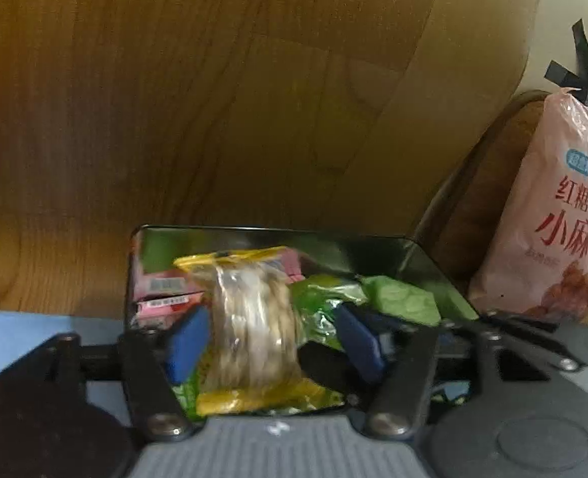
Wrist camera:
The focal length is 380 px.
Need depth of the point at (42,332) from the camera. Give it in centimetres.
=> Around 20 centimetres.
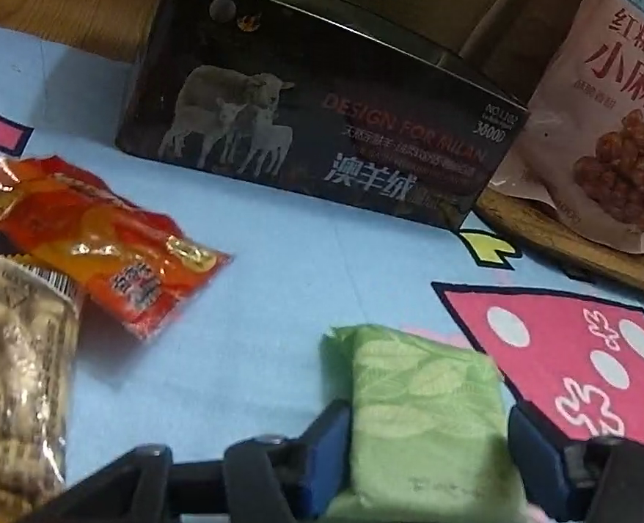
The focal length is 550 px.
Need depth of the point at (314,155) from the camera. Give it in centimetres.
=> Around 26 centimetres.
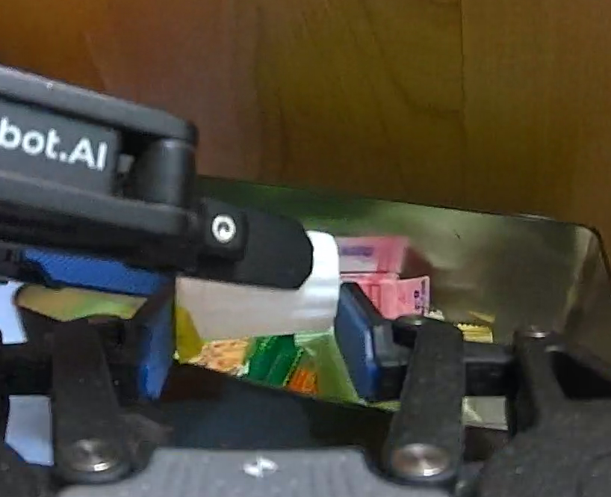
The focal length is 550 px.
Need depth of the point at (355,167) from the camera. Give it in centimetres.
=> Around 26 centimetres.
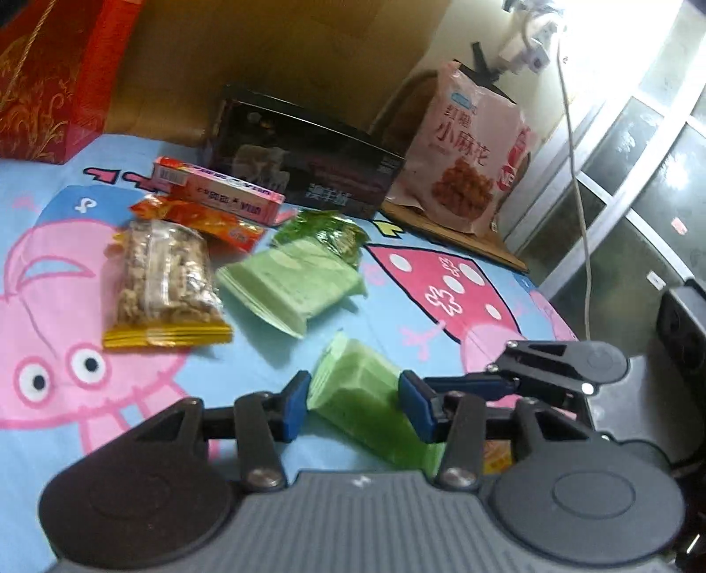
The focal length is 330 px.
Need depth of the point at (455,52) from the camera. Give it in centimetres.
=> Around 38 centimetres.
